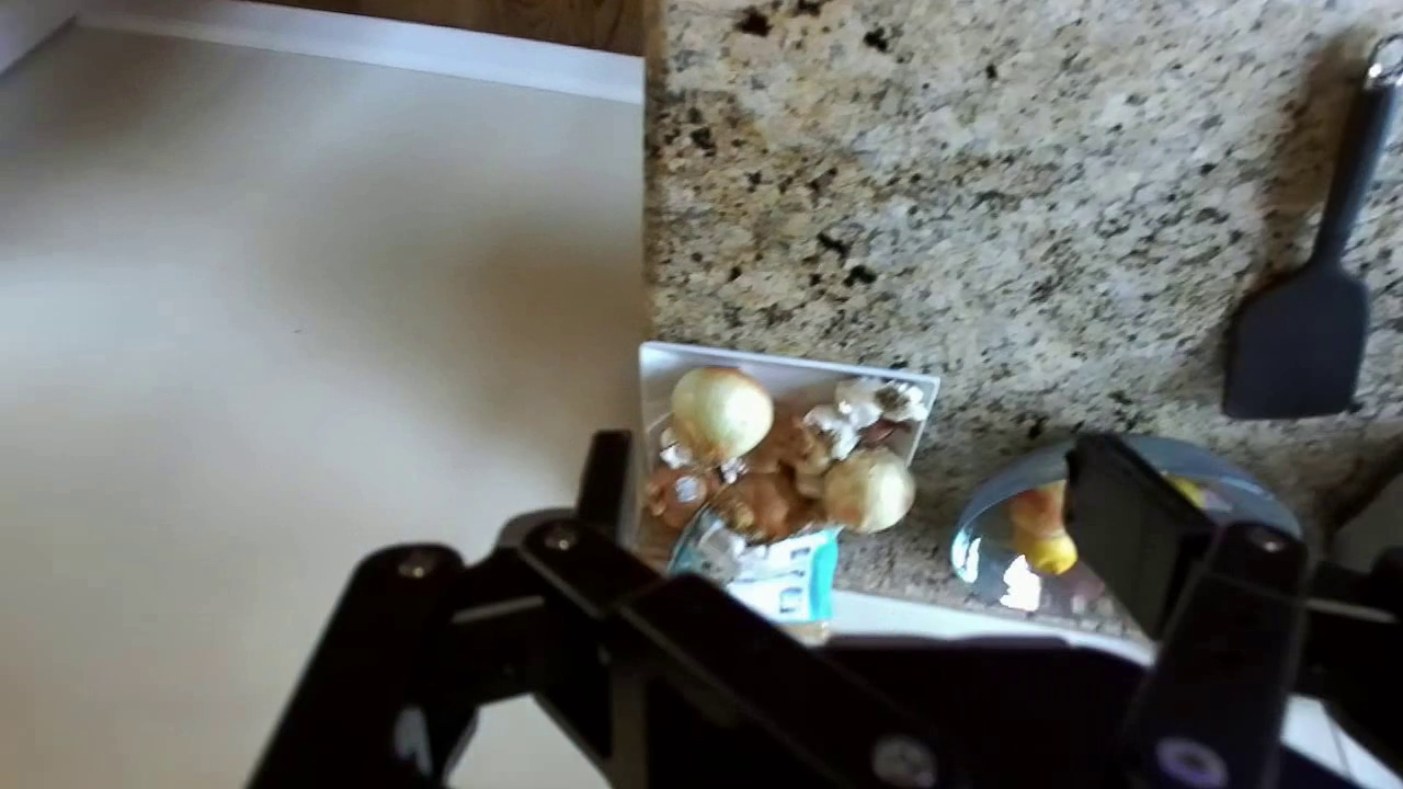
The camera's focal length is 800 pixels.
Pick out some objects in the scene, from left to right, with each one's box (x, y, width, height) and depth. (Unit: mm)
white square bowl: [625, 342, 315, 204]; 766 mm
garlic bulb: [659, 427, 37, 42]; 844 mm
blue and white package: [669, 506, 170, 119]; 842 mm
onion: [671, 367, 103, 98]; 724 mm
garlic bulb: [803, 405, 56, 55]; 781 mm
garlic bulb: [822, 447, 93, 87]; 784 mm
black spatula: [1223, 36, 180, 384]; 644 mm

